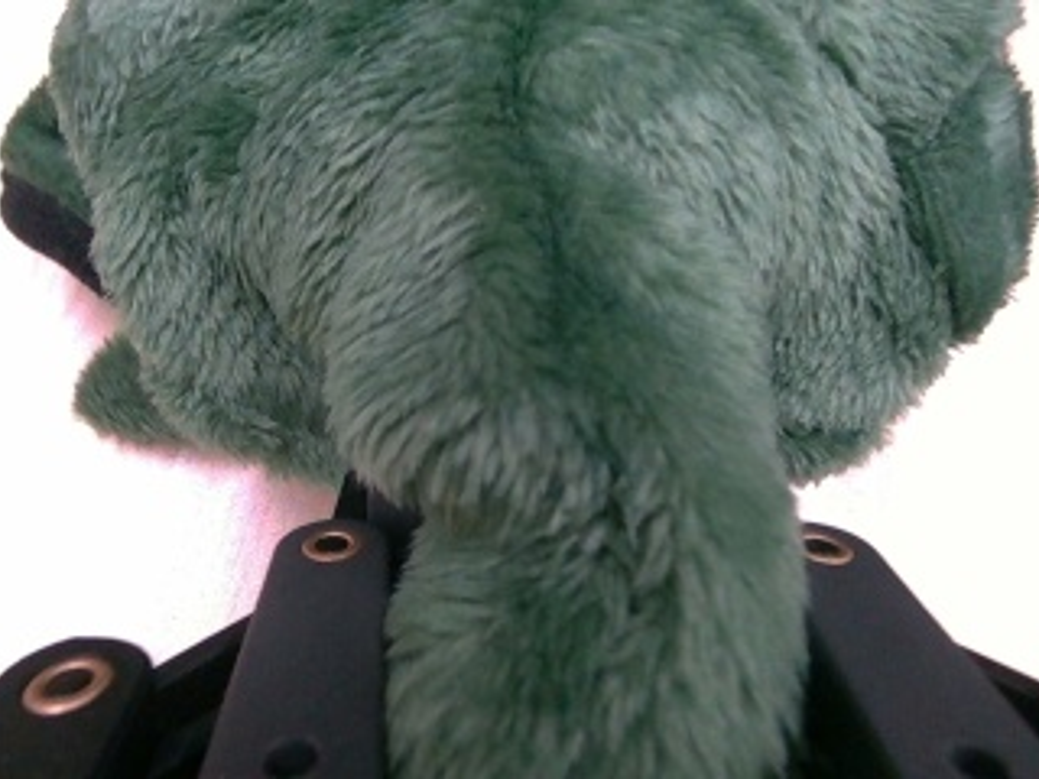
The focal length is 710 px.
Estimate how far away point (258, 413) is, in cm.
9.7
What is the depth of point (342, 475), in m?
0.10
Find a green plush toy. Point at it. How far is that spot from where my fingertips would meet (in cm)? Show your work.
Where the fingertips would meet: pixel (531, 436), depth ≈ 11.4 cm
Green plush toy: pixel (560, 258), depth ≈ 7.3 cm
Ahead = object depth - fingertip depth = 7.3 - 11.4 = -4.1 cm
Right of the fingertips ≈ 0.0 cm
Down from the fingertips ≈ -2.1 cm
Straight-line distance = sqrt(ahead^2 + right^2 + down^2) = sqrt((-4.1)^2 + 0.0^2 + (-2.1)^2) = 4.6 cm
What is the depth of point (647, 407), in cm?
6.7
